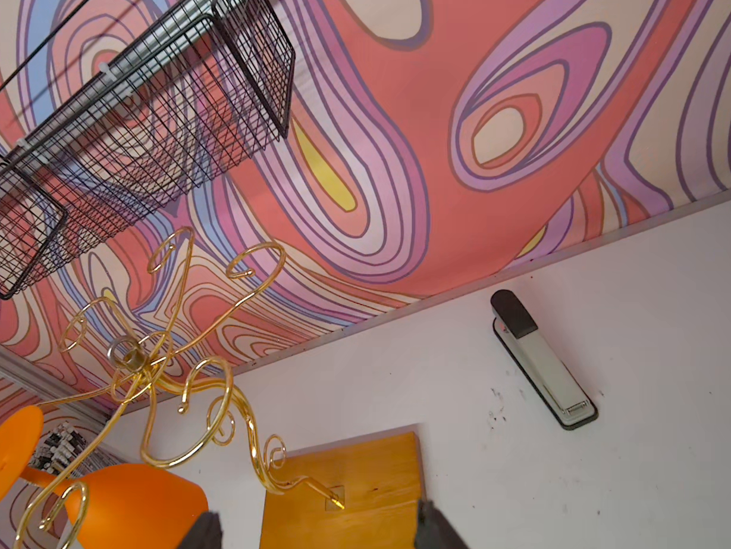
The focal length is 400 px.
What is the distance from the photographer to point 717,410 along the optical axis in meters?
0.398

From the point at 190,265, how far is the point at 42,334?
39.1 cm

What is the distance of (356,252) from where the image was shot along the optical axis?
0.602 metres

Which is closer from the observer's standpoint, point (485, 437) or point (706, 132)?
point (485, 437)

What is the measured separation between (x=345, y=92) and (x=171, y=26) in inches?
7.34

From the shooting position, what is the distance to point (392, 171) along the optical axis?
0.525 metres

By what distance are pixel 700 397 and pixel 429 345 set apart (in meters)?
0.277

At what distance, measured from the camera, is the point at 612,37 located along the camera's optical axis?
1.469 ft

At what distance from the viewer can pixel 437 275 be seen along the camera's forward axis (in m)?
0.633

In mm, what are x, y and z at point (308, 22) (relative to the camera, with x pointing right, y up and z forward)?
(-61, 239, 419)

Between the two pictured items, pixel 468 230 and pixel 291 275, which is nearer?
pixel 468 230

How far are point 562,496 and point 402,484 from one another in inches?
6.08

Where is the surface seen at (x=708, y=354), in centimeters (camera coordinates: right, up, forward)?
(32.6, -7.5, 43.1)

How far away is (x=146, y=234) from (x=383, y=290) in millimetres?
376

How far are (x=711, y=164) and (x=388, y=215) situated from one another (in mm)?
375

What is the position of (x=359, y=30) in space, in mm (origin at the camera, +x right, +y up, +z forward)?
(-10, 232, 428)

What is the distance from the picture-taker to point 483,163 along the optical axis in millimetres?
525

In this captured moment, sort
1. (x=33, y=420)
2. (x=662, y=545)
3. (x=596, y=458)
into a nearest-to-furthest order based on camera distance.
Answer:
(x=33, y=420) → (x=662, y=545) → (x=596, y=458)

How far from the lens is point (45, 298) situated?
636 millimetres

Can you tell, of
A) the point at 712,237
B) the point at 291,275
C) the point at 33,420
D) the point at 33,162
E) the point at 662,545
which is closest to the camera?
the point at 33,420

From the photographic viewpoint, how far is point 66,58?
0.421 m

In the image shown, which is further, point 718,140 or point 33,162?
point 718,140

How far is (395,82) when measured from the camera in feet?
1.511
